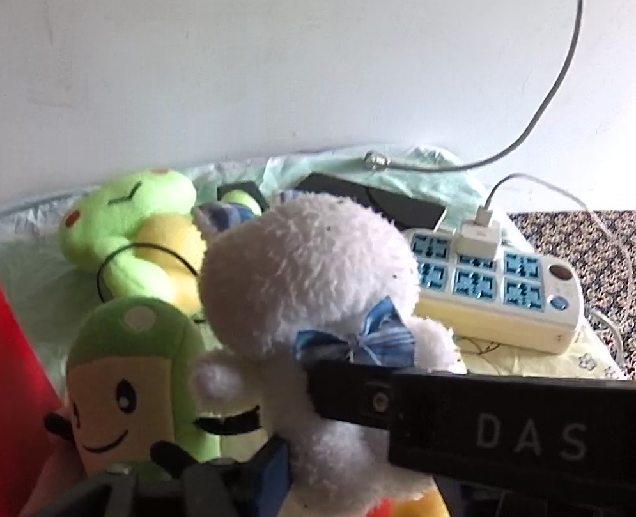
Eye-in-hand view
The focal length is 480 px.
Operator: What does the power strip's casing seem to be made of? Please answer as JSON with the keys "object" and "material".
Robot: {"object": "power strip casing", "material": "plastic"}
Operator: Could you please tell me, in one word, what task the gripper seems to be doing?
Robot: Grasping
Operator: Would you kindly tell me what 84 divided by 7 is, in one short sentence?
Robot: 84 divided by 7 is 12.
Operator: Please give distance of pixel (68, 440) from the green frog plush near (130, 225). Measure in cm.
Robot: 21.0cm.
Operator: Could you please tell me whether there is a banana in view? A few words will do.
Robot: No, no banana is visible.
